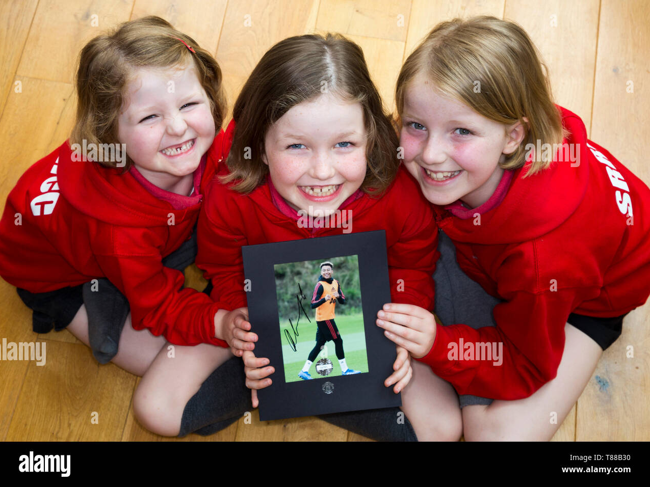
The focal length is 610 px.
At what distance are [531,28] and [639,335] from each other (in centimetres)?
86

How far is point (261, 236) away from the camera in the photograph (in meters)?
1.26

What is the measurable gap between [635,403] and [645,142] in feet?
2.16

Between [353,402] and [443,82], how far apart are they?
63cm

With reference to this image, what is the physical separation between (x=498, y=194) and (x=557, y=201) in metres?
0.11

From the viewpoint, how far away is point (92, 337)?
132 centimetres

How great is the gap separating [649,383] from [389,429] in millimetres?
626

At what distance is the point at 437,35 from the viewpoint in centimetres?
107

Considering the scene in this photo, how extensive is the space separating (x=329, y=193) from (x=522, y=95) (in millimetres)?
376

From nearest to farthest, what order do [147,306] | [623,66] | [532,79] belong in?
[532,79]
[147,306]
[623,66]

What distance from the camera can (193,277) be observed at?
4.94 feet

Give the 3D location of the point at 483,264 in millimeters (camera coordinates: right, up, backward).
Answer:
(327, -43, -1264)

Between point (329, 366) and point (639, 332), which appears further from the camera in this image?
point (639, 332)

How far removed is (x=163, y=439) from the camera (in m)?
1.35

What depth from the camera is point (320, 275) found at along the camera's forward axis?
3.84 ft

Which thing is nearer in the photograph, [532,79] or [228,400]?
[532,79]

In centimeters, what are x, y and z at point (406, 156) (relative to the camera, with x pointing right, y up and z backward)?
(15, 16, -113)

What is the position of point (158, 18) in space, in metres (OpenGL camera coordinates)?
(-0.33, 0.45, -1.22)

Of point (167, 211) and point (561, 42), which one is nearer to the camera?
point (167, 211)

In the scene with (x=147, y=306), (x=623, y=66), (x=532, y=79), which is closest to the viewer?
(x=532, y=79)

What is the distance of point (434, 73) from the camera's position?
40.0 inches

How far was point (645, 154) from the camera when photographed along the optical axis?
1557 mm
